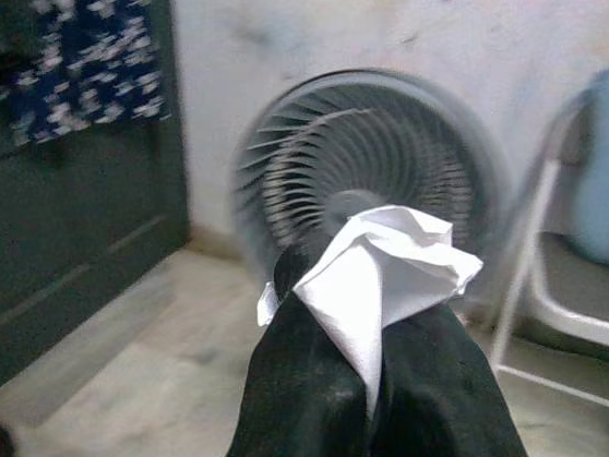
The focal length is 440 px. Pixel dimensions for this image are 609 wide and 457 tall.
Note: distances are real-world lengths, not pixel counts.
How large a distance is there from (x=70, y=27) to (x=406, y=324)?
1050 millimetres

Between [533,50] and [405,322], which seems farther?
[533,50]

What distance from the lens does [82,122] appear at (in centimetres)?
96.2

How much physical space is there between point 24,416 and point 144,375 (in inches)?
9.20

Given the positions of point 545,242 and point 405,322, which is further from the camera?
point 545,242

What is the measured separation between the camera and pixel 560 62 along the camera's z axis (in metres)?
0.926

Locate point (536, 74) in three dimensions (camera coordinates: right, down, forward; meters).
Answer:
(0.501, -0.332, 0.950)

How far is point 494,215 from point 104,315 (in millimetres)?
1084

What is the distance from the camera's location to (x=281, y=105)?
398 mm

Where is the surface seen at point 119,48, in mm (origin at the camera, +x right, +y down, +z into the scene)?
(-409, -398, 1001)

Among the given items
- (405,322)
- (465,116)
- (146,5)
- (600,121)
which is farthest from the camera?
(146,5)

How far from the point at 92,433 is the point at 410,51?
3.499 feet

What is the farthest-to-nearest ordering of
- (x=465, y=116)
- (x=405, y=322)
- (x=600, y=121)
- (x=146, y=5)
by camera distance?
(x=146, y=5)
(x=600, y=121)
(x=465, y=116)
(x=405, y=322)

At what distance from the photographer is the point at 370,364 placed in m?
0.060

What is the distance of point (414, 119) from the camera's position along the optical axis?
0.377m

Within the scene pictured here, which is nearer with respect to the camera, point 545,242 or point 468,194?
point 468,194

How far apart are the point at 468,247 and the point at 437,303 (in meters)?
0.357

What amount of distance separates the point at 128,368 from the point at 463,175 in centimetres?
93.0

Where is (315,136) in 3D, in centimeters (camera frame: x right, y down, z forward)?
(1.1, -8.2, 40.2)

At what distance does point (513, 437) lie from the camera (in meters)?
0.060

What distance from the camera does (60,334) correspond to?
3.569 ft

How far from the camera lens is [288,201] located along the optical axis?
1.400ft

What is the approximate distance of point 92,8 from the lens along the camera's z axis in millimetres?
935
